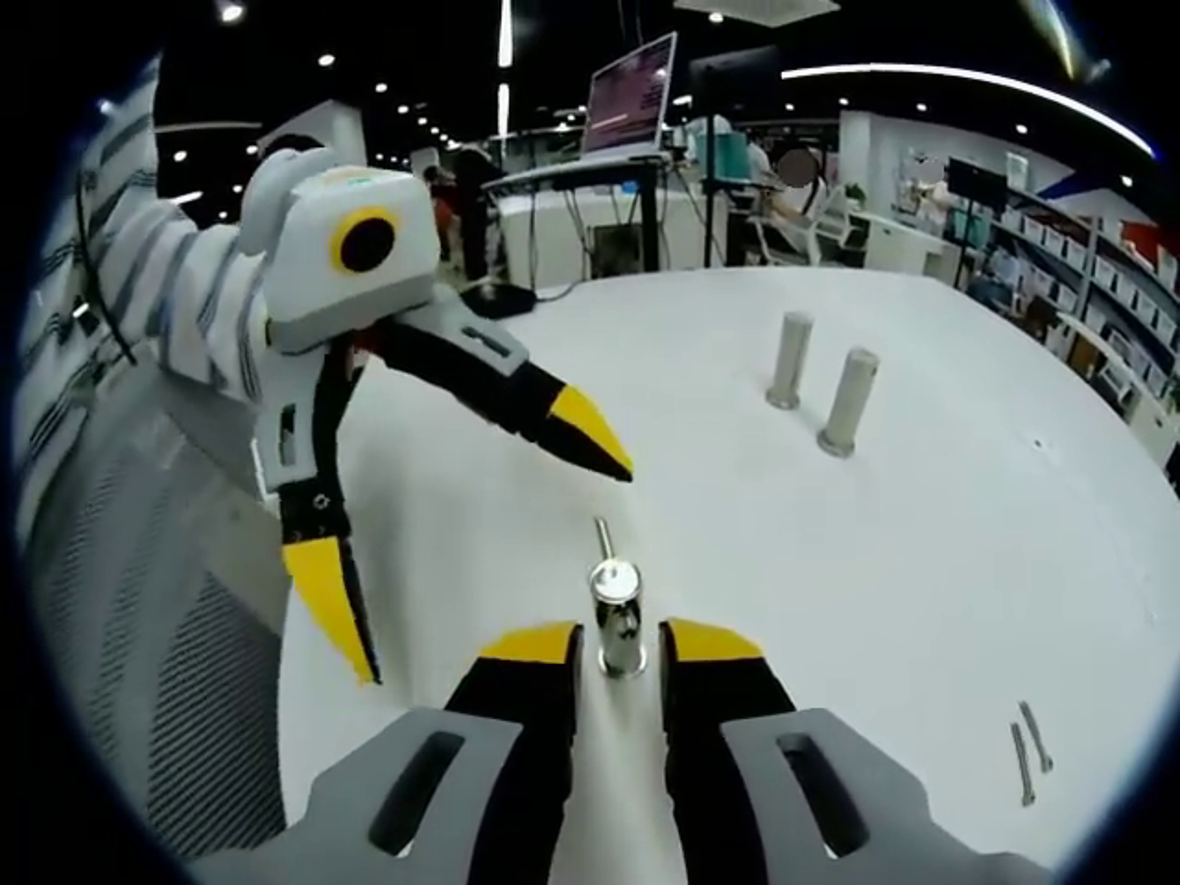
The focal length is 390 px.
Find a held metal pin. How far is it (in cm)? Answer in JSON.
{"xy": [618, 611], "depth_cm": 9.2}
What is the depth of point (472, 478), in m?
0.214
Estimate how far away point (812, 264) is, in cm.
178.1
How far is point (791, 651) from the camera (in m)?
0.128
